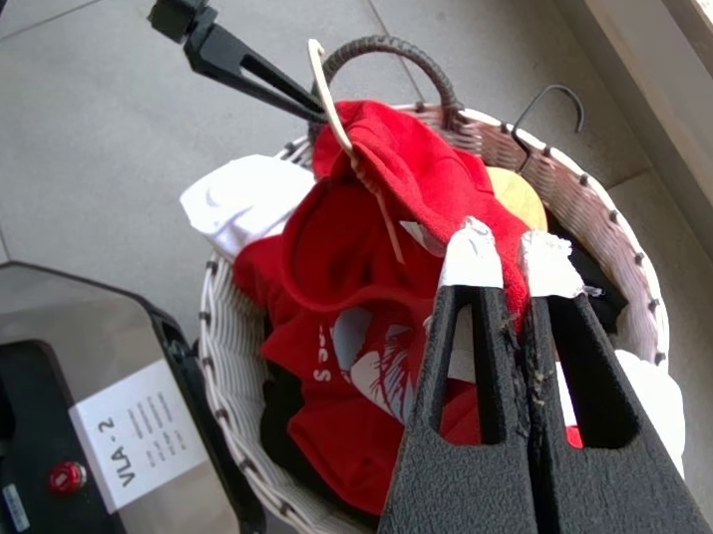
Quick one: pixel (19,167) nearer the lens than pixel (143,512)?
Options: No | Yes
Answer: No
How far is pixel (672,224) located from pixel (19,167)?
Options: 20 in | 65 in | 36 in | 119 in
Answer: 36 in
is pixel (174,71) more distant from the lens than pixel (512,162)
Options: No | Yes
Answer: Yes
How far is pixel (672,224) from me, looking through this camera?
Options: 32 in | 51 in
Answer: 32 in
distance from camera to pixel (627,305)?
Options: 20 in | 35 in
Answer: 20 in
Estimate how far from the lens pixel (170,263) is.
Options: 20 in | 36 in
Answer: 36 in
